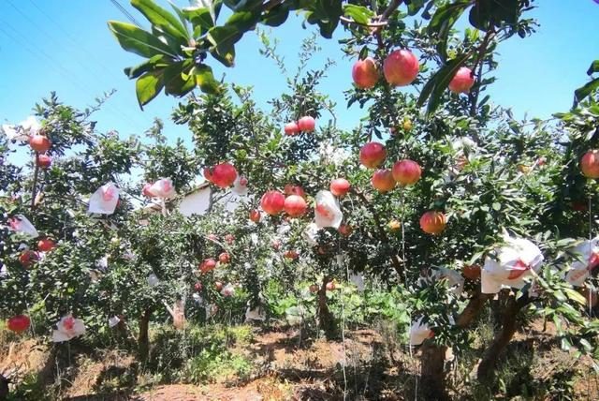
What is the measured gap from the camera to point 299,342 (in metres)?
5.36

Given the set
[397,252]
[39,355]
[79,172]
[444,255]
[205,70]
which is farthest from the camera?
[39,355]

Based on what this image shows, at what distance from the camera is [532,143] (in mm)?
2910

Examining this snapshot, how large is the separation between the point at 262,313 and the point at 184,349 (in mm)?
1121

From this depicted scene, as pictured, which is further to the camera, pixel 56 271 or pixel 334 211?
pixel 56 271

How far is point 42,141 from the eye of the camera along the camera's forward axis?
3.35m

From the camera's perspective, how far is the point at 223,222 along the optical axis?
5477 mm

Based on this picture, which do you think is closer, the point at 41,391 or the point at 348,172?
the point at 348,172

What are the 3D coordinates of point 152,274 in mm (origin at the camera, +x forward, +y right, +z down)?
(5004, -1854, 936)

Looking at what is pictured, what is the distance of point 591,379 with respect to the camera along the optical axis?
325 centimetres

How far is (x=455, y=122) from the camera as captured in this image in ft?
8.22

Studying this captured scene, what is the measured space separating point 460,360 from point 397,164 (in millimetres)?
2322

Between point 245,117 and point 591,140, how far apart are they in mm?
2050

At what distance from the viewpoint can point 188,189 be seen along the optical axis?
4.84 metres

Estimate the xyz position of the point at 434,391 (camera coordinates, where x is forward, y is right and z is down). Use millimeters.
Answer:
(3170, 1078, 1518)

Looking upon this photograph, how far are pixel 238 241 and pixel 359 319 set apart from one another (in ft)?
8.31

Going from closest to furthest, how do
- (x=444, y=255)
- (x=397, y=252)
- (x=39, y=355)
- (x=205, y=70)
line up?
(x=205, y=70)
(x=444, y=255)
(x=397, y=252)
(x=39, y=355)

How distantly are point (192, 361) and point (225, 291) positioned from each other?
234 centimetres

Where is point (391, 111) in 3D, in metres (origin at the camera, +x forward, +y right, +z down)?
(2.43, 0.56, -0.55)

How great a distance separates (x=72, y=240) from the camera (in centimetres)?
368

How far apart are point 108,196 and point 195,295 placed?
297cm

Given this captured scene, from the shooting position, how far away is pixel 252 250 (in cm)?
536

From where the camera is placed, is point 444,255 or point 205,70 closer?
point 205,70
